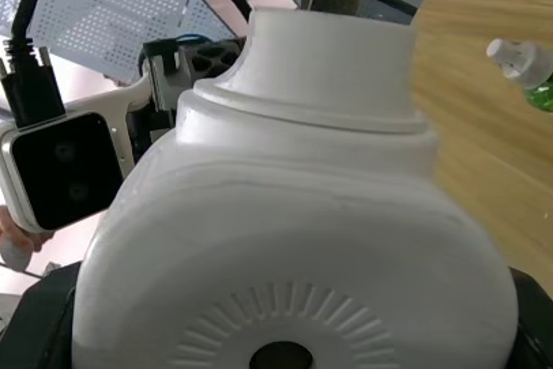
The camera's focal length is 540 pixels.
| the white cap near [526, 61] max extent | 4.2 centimetres |
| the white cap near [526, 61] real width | 2.5 centimetres |
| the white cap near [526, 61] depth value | 34.8 centimetres |
